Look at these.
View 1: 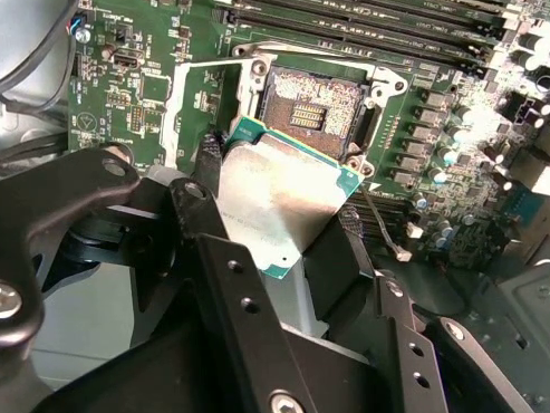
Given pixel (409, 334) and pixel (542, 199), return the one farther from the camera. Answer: pixel (542, 199)
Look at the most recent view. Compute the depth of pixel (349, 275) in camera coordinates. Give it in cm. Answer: 12.9
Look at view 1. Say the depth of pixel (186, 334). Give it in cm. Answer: 7.7
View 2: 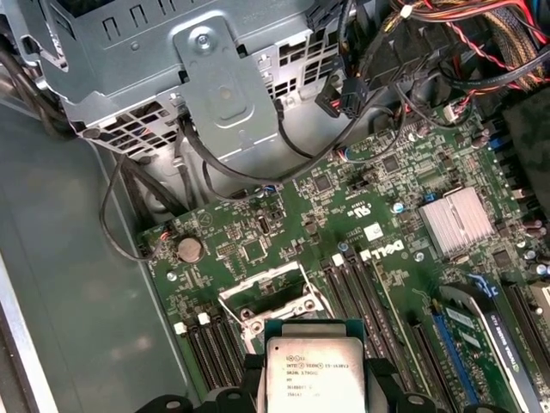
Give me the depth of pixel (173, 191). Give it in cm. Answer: 30.4
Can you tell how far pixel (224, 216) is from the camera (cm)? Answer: 28.4
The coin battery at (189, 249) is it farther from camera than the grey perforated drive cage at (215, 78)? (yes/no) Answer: yes
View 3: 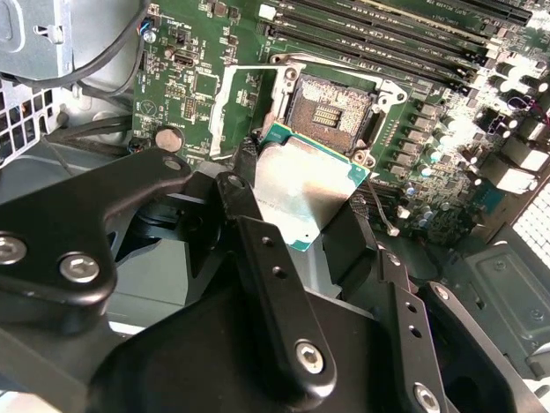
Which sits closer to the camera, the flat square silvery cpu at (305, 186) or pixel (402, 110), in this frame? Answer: flat square silvery cpu at (305, 186)
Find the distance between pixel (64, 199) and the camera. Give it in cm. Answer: 7.6
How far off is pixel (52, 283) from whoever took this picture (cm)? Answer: 5.8
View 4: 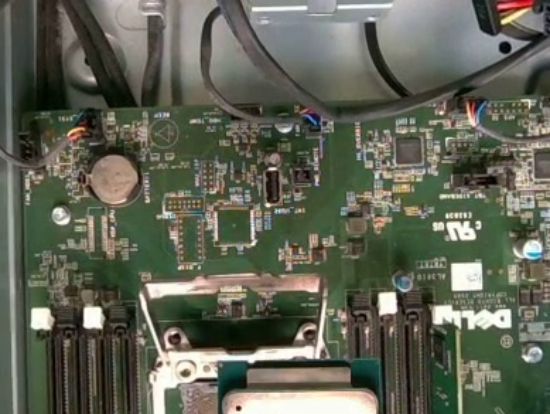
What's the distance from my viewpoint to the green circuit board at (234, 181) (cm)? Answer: 23.3
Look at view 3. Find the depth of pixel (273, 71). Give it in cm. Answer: 24.6
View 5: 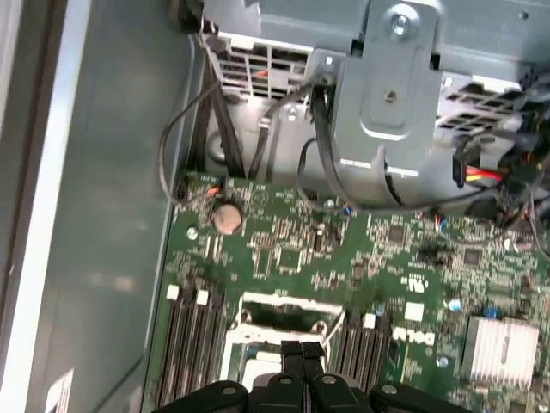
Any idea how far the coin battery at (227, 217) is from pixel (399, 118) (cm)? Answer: 13.0
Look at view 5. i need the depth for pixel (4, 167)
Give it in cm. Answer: 9.7
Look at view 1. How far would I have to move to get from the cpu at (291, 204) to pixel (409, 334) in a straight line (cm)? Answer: 6.2
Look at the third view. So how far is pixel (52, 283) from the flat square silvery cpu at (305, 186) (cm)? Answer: 10.3
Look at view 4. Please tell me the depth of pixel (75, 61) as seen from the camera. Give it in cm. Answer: 24.8
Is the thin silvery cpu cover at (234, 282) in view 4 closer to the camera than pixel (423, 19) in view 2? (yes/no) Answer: no
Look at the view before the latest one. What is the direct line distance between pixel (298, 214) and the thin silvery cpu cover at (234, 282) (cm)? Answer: 3.9
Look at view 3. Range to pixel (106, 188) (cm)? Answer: 8.6
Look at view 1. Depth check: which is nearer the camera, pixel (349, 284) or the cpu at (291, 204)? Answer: pixel (349, 284)
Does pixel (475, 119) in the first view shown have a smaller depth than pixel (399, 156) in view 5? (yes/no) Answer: no
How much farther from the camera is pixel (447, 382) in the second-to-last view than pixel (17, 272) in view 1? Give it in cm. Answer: 14.5
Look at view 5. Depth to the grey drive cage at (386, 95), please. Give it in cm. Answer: 16.5
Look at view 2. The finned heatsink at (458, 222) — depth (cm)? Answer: 26.8
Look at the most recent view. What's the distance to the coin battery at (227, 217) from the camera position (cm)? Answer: 24.0
